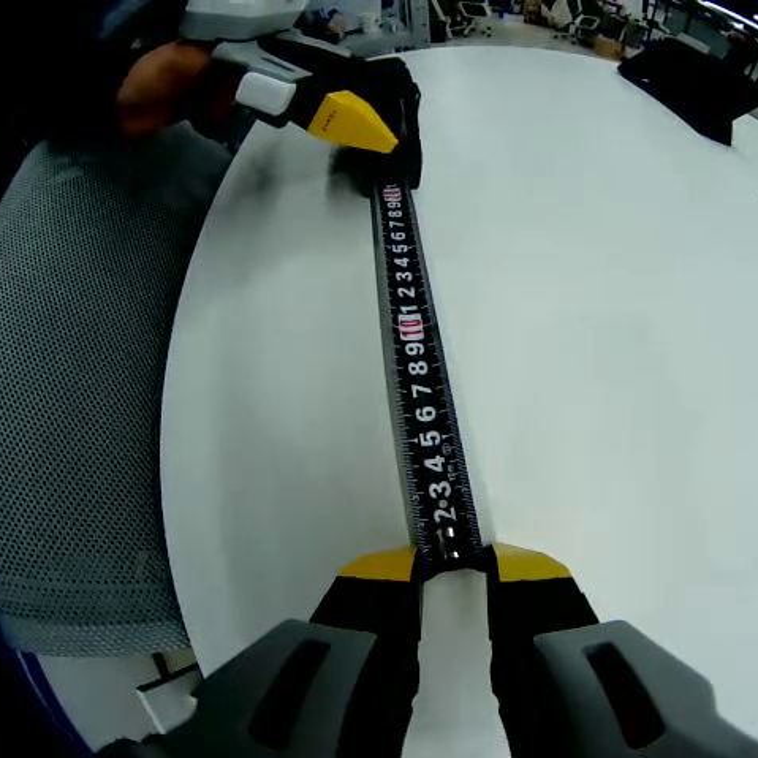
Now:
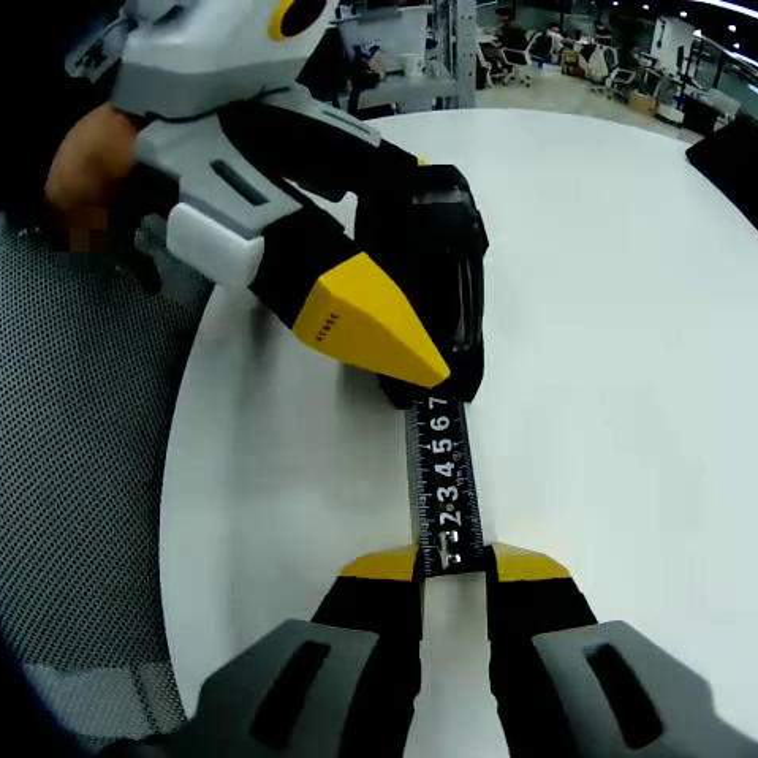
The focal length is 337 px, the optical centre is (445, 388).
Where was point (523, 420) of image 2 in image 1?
[463, 199]
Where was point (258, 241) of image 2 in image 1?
[293, 85]
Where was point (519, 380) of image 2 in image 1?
[460, 181]
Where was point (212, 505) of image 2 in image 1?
[230, 292]
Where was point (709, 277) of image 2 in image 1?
[624, 139]
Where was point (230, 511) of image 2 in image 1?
[245, 290]
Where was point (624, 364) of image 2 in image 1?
[540, 173]
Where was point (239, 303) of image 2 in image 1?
[251, 181]
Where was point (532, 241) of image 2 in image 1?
[471, 119]
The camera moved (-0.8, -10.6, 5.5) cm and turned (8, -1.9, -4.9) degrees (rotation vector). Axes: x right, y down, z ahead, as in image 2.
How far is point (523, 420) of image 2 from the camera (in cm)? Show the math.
In image 1: (463, 199)
Lens distortion: too large to triangulate
Depth: about 15.0 cm
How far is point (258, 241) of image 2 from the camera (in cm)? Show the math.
In image 1: (293, 85)
Lens distortion: too large to triangulate
Depth: about 7.5 cm
